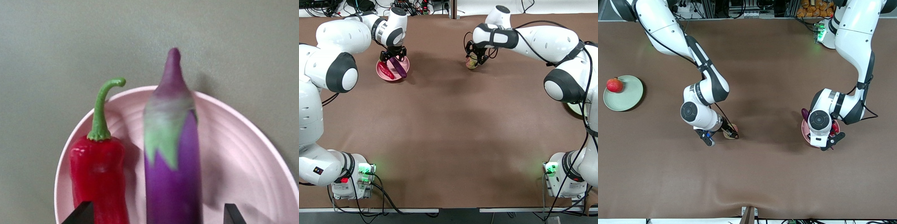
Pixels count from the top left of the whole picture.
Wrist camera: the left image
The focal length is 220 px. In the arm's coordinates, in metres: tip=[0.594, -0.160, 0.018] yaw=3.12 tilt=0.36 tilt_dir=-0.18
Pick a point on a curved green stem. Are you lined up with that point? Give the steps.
Curved green stem: at (98, 123)
Where the gripper would land: (159, 215)
Offset right in the image ≈ -0.043 m
Offset up in the image ≈ 0.069 m
Image right, in the arm's axes = (cos(yaw), sin(yaw)) = (cos(3.12), sin(3.12)) = (-1.000, 0.022)
Image up, in the arm's axes = (-sin(yaw), cos(yaw)) = (-0.022, -1.000)
Move = offset right × image right + offset up × image up = -0.043 × (-1.000, 0.022) + 0.069 × (-0.022, -1.000) = (0.041, -0.070) m
Target = tip + move = (0.594, -0.160) + (0.041, -0.070) = (0.635, -0.230) m
Length of the move = √(0.041² + (-0.070)²) = 0.081 m
Lined up (within 0.02 m)? 0.081 ≥ 0.02, so no
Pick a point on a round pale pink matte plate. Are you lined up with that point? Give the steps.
Round pale pink matte plate: at (257, 164)
Where the gripper would land: (159, 215)
Offset right in the image ≈ 0.068 m
Offset up in the image ≈ 0.039 m
Image right, in the arm's axes = (cos(yaw), sin(yaw)) = (cos(3.12), sin(3.12)) = (-1.000, 0.022)
Image up, in the arm's axes = (-sin(yaw), cos(yaw)) = (-0.022, -1.000)
Move = offset right × image right + offset up × image up = 0.068 × (-1.000, 0.022) + 0.039 × (-0.022, -1.000) = (-0.069, -0.038) m
Target = tip + move = (0.594, -0.160) + (-0.069, -0.038) = (0.525, -0.198) m
Length of the move = √((-0.069)² + (-0.038)²) = 0.079 m
Lined up (within 0.02 m)? 0.079 ≥ 0.02, so no
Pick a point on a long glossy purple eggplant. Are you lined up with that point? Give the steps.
Long glossy purple eggplant: at (174, 187)
Where the gripper would land: (159, 215)
Offset right in the image ≈ 0.023 m
Offset up in the image ≈ 0.031 m
Image right, in the arm's axes = (cos(yaw), sin(yaw)) = (cos(3.12), sin(3.12)) = (-1.000, 0.022)
Image up, in the arm's axes = (-sin(yaw), cos(yaw)) = (-0.022, -1.000)
Move = offset right × image right + offset up × image up = 0.023 × (-1.000, 0.022) + 0.031 × (-0.022, -1.000) = (-0.024, -0.030) m
Target = tip + move = (0.594, -0.160) + (-0.024, -0.030) = (0.570, -0.190) m
Length of the move = √((-0.024)² + (-0.030)²) = 0.038 m
Lined up (within 0.02 m)? 0.038 ≥ 0.02, so no
